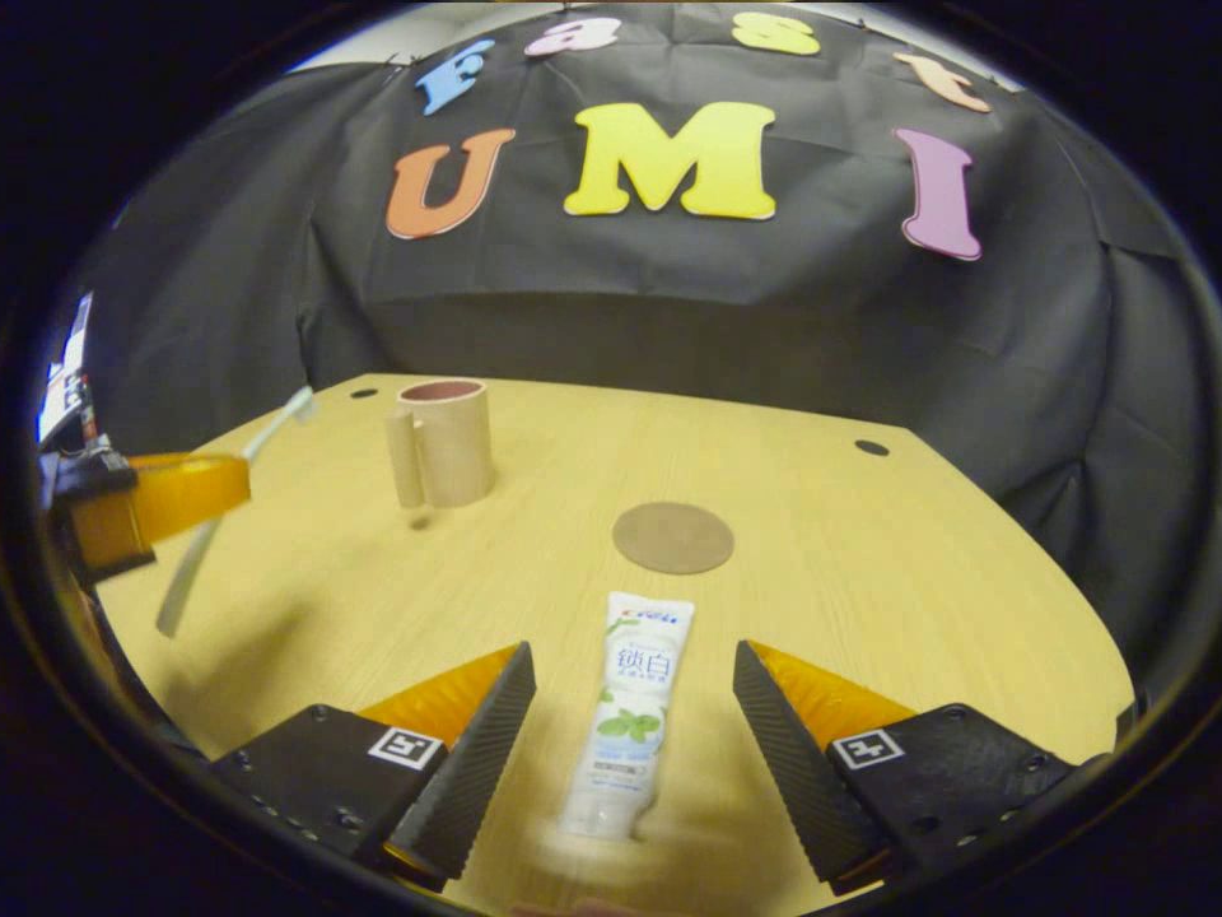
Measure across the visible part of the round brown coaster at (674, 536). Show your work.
Actual span ≈ 8.8 cm
Edge pixels: (613, 530), (734, 547)
Span in pixels = √((734 - 613)² + (547 - 530)²) = 122 px
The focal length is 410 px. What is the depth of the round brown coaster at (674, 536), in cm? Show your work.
Distance = focal length × actual span / span in pixels = 410 × 8.8 / 122 = 29.6 cm
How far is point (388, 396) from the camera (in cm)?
54.9
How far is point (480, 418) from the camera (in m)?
0.29
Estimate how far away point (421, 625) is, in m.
0.19
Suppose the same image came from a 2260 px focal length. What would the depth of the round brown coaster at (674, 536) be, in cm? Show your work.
Distance = focal length × actual span / span in pixels = 2260 × 8.8 / 122 = 163.0 cm
